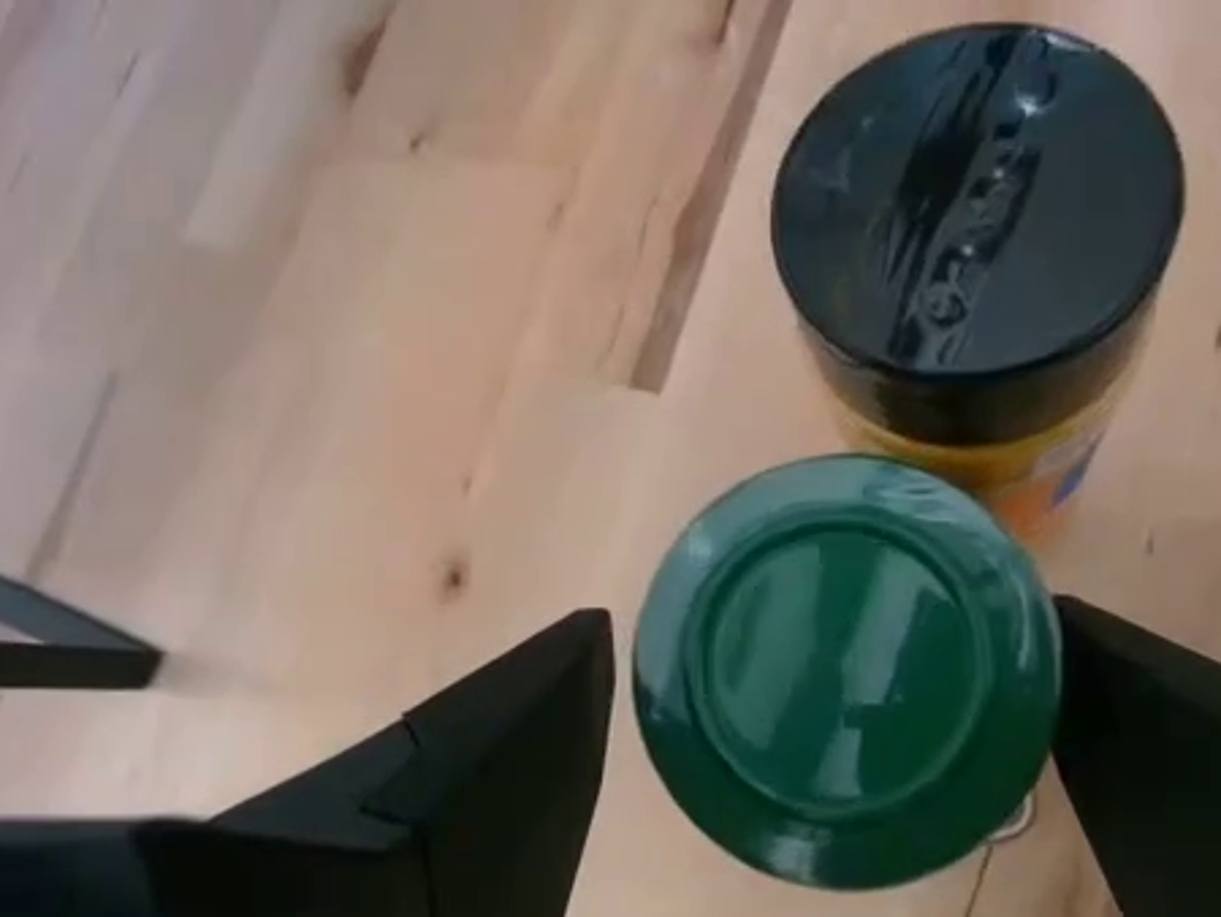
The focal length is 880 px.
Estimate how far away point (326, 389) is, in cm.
25.0
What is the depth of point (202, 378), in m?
0.26
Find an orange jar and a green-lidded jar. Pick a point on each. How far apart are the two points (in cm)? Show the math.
Orange jar: pixel (978, 259), depth ~ 9.3 cm
Green-lidded jar: pixel (847, 668), depth ~ 9.1 cm
Difference in the image plane ~ 4.5 cm
Depth difference = 9.3 - 9.1 = 0.2 cm
Distance = sqrt(difference in the image plane**2 + depth difference**2) = sqrt(4.5**2 + 0.2**2) = 4.5 cm
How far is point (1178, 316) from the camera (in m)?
0.20
